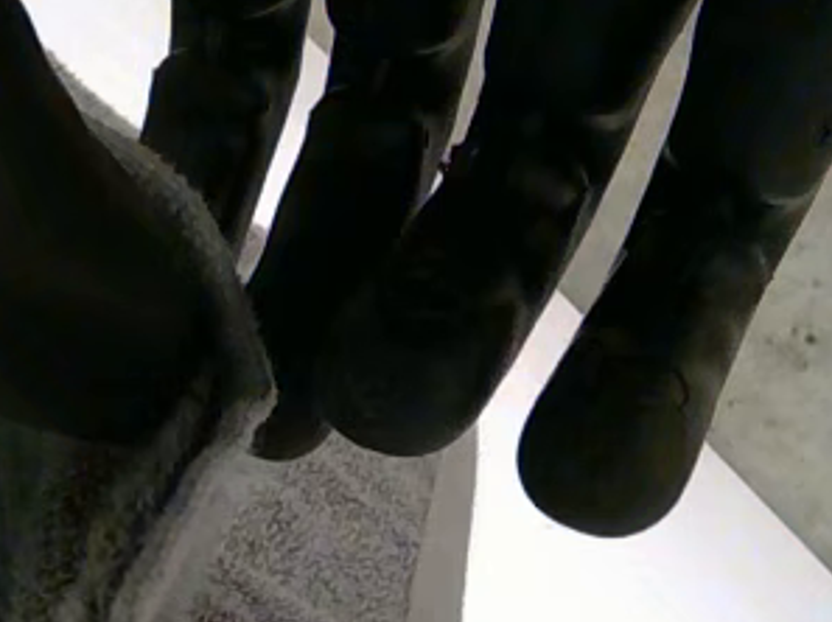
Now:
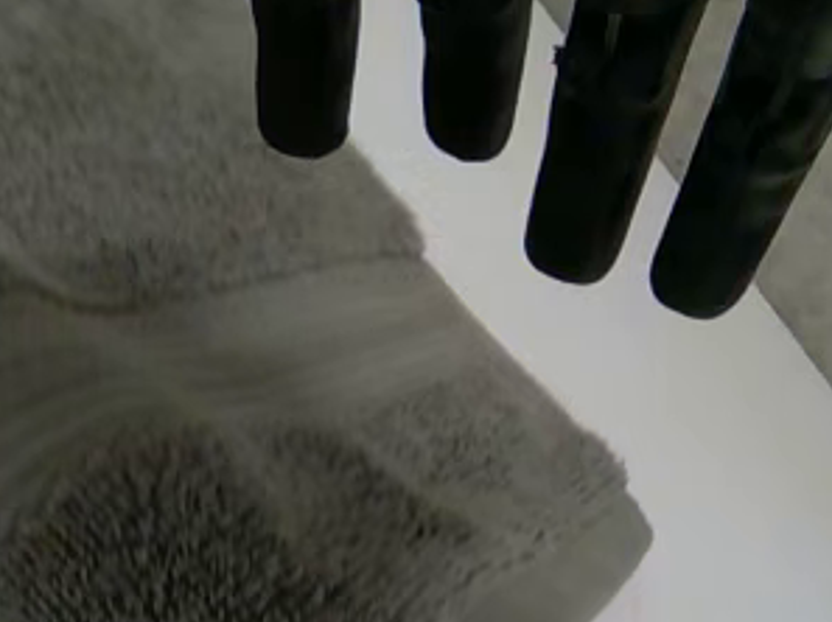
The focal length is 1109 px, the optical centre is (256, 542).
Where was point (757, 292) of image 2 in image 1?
[802, 545]
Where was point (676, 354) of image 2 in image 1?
out of view
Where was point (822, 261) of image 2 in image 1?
out of view
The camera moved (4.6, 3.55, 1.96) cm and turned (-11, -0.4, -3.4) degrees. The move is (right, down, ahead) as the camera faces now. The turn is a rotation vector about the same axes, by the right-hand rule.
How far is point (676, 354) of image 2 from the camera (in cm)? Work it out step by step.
Match in image 1: out of view, so can't triangulate
Estimated depth ≈ 45.2 cm
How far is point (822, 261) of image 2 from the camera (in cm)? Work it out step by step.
Match in image 1: out of view, so can't triangulate
Estimated depth ≈ 56.6 cm
